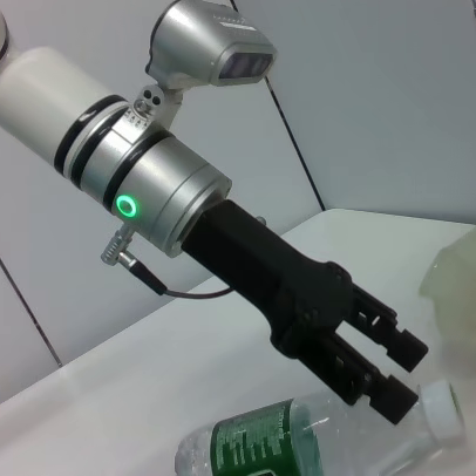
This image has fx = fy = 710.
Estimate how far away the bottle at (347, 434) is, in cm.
44.7
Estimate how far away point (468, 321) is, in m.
0.507
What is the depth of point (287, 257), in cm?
40.5
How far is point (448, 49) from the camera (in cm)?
66.1
